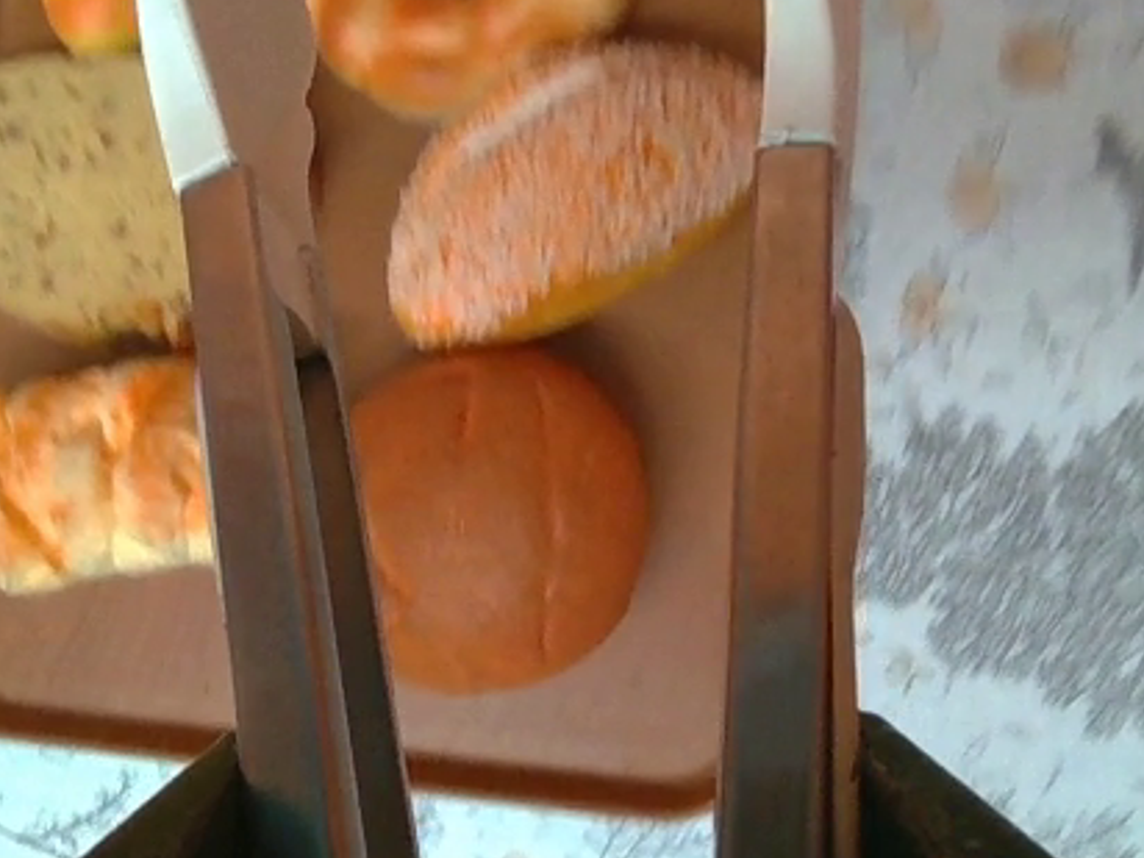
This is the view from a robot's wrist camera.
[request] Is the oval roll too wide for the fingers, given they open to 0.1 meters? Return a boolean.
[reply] false
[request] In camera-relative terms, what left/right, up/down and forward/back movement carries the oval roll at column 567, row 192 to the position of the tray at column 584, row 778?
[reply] 0.01 meters to the right, then 0.16 meters down, then 0.04 meters forward
